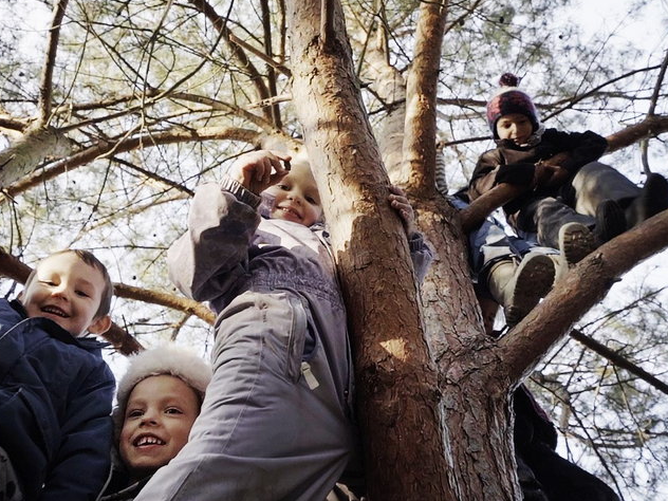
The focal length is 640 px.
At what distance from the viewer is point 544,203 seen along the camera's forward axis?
2695 millimetres

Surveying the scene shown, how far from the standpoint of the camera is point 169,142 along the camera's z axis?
132 inches

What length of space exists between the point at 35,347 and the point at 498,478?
3.88 ft

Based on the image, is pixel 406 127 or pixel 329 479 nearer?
pixel 329 479

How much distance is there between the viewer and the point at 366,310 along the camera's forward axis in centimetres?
131

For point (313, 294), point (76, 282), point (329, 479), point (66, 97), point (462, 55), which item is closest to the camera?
point (329, 479)

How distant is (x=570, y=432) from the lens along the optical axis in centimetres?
376

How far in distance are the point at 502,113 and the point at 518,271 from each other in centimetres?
128

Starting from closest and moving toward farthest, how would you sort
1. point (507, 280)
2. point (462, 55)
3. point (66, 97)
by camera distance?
point (507, 280) < point (66, 97) < point (462, 55)

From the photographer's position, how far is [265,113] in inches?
149

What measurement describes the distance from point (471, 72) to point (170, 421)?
3.43 meters

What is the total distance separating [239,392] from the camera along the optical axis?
1.11 m

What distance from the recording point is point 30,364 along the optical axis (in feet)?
5.05

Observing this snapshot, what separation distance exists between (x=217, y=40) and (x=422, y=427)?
175 cm

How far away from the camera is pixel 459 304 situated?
2.11 metres

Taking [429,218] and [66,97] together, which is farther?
[66,97]

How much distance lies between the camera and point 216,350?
127cm

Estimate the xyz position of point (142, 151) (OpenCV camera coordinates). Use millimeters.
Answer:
(-1119, -577, 3625)

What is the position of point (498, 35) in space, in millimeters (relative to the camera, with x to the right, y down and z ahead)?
(1065, -1404, 4240)

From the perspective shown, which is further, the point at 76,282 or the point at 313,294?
the point at 76,282

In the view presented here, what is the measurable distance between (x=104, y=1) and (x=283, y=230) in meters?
2.08

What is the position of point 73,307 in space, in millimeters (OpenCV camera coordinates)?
(-806, 175, 1912)

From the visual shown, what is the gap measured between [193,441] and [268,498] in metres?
0.16
